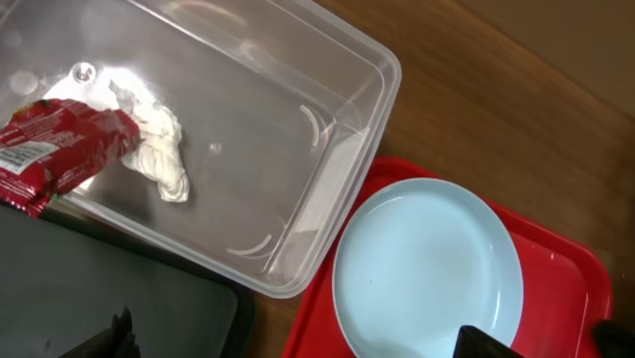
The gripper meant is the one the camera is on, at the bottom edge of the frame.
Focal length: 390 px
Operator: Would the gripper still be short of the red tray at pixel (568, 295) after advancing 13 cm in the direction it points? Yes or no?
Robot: yes
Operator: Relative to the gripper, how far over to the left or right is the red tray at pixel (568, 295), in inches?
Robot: 10.9 to the right
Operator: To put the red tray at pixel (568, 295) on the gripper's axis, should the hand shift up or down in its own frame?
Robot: down
